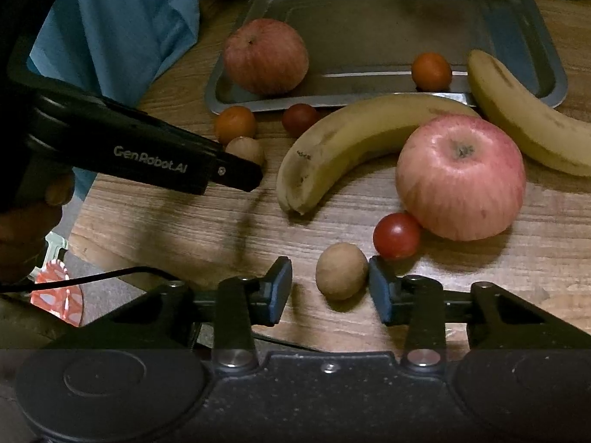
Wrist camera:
Question: What is the distance between the wooden board seen at (586, 251) and the small red cherry tomato seen at (396, 233), measured point to point? Measure in metres.
Answer: 0.11 m

Question: Which is closest to the camera between the silver metal tray seen at (363, 25) and the small red cherry tomato seen at (396, 233)?
Answer: the small red cherry tomato

Question: the small red cherry tomato seen at (396, 233) broader than 0.04 m
Write 1 for yes and 0 for no.
Answer: 0

